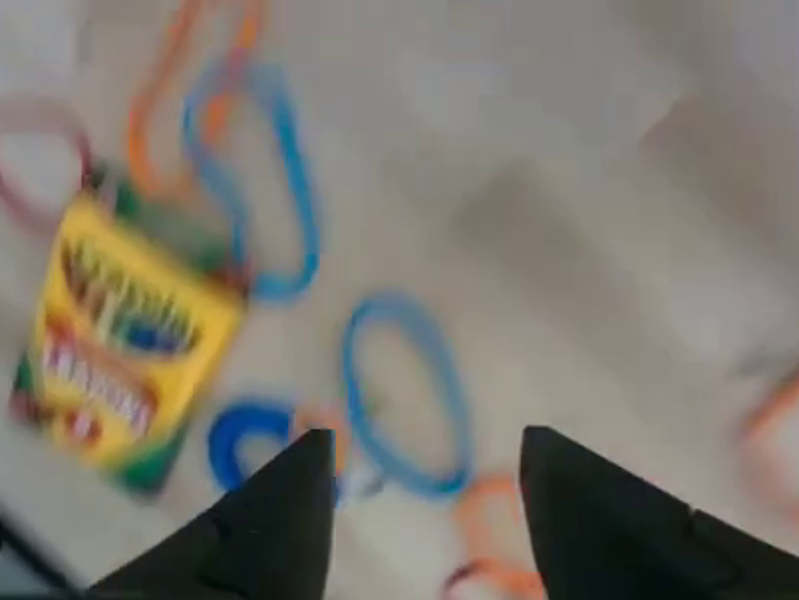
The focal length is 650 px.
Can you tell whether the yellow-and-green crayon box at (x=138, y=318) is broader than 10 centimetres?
no
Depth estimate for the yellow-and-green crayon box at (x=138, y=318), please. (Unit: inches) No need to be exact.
9
